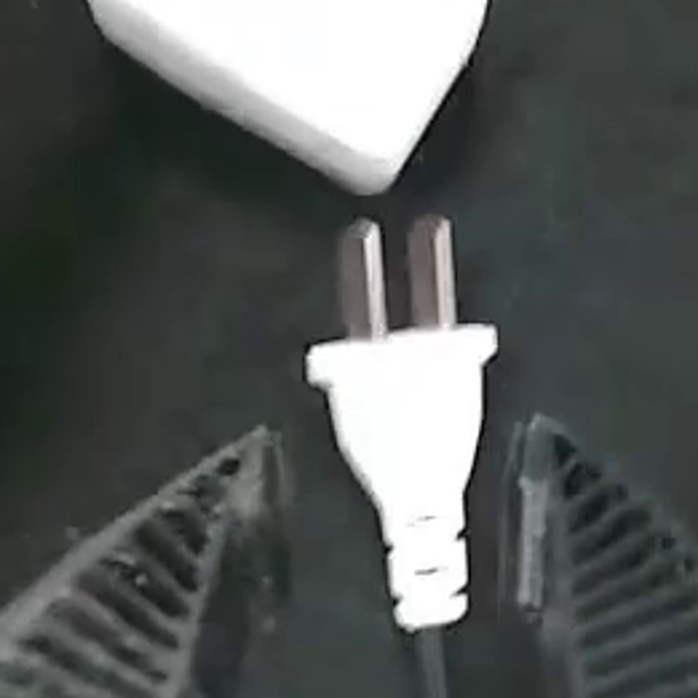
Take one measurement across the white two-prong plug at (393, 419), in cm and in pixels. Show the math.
Real size ≈ 1.8 cm
Edges: (334, 413), (480, 430)
Apparent size = √((480 − 334)² + (430 − 413)²) = 147 px
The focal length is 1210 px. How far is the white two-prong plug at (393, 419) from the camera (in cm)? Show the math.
Distance from the camera = focal length × real size / apparent size = 1210 × 1.8 / 147 = 14.8 cm
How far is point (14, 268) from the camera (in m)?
0.165
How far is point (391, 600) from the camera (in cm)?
15.9
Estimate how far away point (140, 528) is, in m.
0.110
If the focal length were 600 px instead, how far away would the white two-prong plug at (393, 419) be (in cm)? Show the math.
Distance from the camera = focal length × real size / apparent size = 600 × 1.8 / 147 = 7.3 cm
